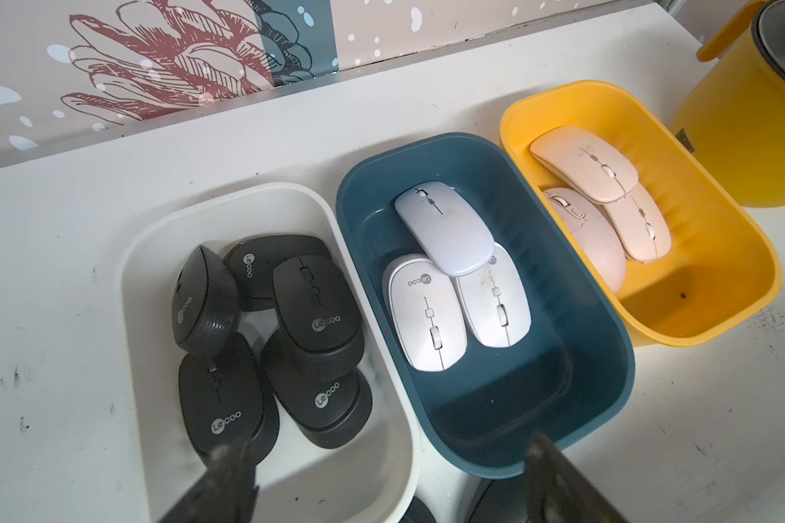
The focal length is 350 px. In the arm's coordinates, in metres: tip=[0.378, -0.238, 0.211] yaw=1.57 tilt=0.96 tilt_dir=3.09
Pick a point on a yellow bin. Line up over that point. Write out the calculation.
Yellow bin: at (730, 251)
Spot straight below the gripper: (371, 451)
Gap right in the picture ≈ 0.325 m
Gap up in the picture ≈ 0.149 m
Picture right, in the arm's axes = (cos(yaw), sin(yaw)) = (cos(1.57), sin(1.57)) = (0.001, 1.000)
Picture up, in the arm's axes = (-sin(yaw), cos(yaw)) = (-1.000, 0.001)
Move = gap right * picture right + gap up * picture up = 0.325 * (0.001, 1.000) + 0.149 * (-1.000, 0.001) = (-0.149, 0.325) m
Goal = tip + move = (0.378, -0.238) + (-0.149, 0.325) = (0.229, 0.087) m
Distance to move = sqrt((-0.149)^2 + 0.325^2) = 0.358 m
Lined up before moving (within 0.02 m)? 0.358 >= 0.02, so no
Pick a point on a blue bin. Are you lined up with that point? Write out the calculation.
Blue bin: at (618, 359)
Spot straight below the gripper: (371, 451)
Gap right in the picture ≈ 0.177 m
Gap up in the picture ≈ 0.055 m
Picture right, in the arm's axes = (cos(yaw), sin(yaw)) = (cos(1.57), sin(1.57)) = (0.001, 1.000)
Picture up, in the arm's axes = (-sin(yaw), cos(yaw)) = (-1.000, 0.001)
Move = gap right * picture right + gap up * picture up = 0.177 * (0.001, 1.000) + 0.055 * (-1.000, 0.001) = (-0.055, 0.177) m
Goal = tip + move = (0.378, -0.238) + (-0.055, 0.177) = (0.323, -0.061) m
Distance to move = sqrt((-0.055)^2 + 0.177^2) = 0.185 m
Lined up (within 0.02 m)? 0.185 >= 0.02, so no
